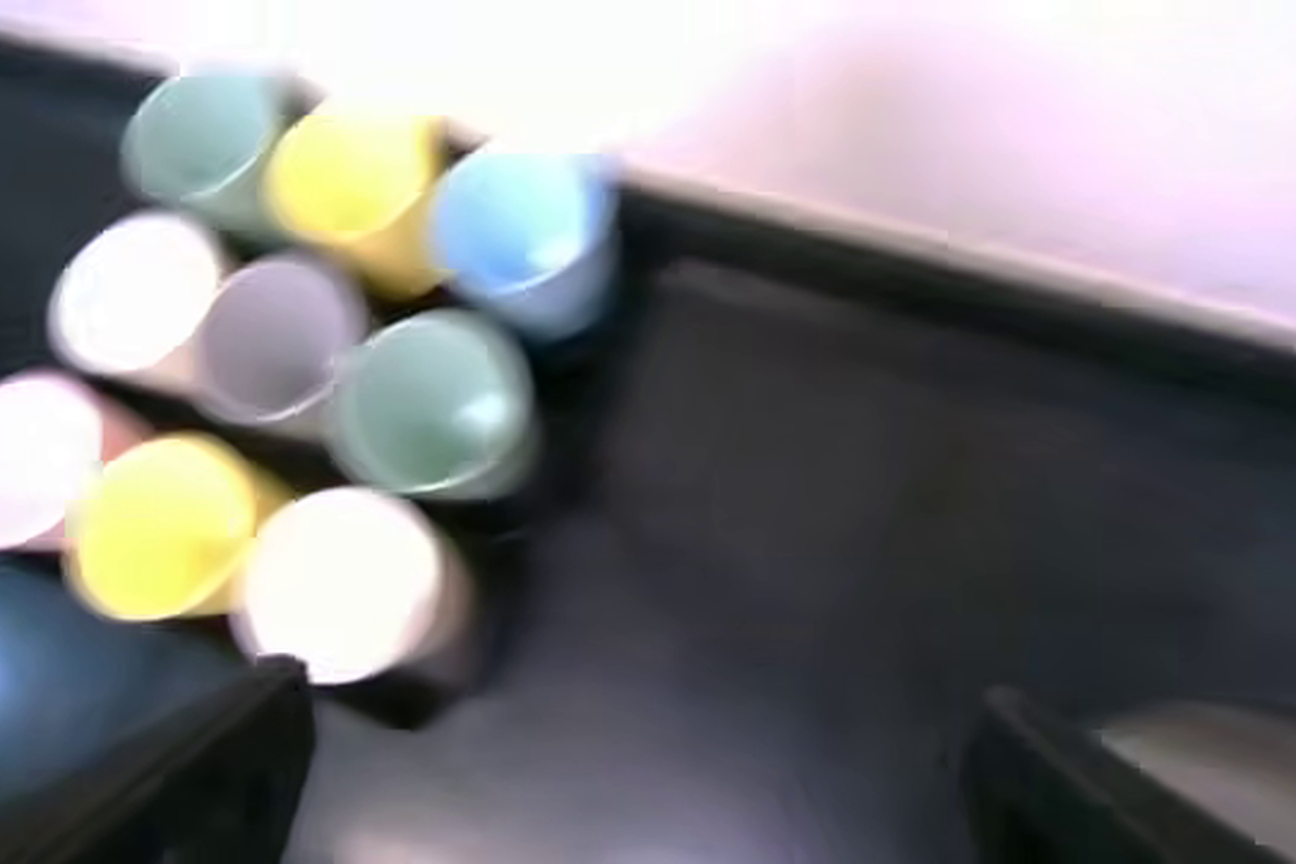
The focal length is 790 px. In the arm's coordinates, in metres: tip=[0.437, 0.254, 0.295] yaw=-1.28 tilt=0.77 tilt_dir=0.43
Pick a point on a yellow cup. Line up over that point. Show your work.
Yellow cup: pixel (178, 505)
Spot straight below the gripper: (719, 674)
Gap right in the image ≈ -0.228 m
Gap up in the image ≈ 0.063 m
Image right, in the arm's axes = (cos(yaw), sin(yaw)) = (cos(-1.28), sin(-1.28)) = (0.287, -0.958)
Image up, in the arm's axes = (-sin(yaw), cos(yaw)) = (0.958, 0.287)
Move = gap right * image right + gap up * image up = -0.228 * (0.287, -0.958) + 0.063 * (0.958, 0.287) = (-0.005, 0.237) m
Goal = tip + move = (0.437, 0.254) + (-0.005, 0.237) = (0.432, 0.491) m
Distance to move = sqrt((-0.005)^2 + 0.237^2) = 0.237 m
Lined up before the move (within 0.02 m)? 0.237 >= 0.02, so no
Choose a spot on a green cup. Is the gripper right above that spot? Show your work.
Green cup: pixel (430, 411)
Spot straight below the gripper: (719, 674)
Gap right in the image ≈ -0.124 m
Gap up in the image ≈ 0.107 m
Image right, in the arm's axes = (cos(yaw), sin(yaw)) = (cos(-1.28), sin(-1.28)) = (0.287, -0.958)
Image up, in the arm's axes = (-sin(yaw), cos(yaw)) = (0.958, 0.287)
Move = gap right * image right + gap up * image up = -0.124 * (0.287, -0.958) + 0.107 * (0.958, 0.287) = (0.067, 0.150) m
Goal = tip + move = (0.437, 0.254) + (0.067, 0.150) = (0.504, 0.404) m
Distance to move = sqrt(0.067^2 + 0.150^2) = 0.164 m
Lined up (within 0.02 m)? 0.164 >= 0.02, so no
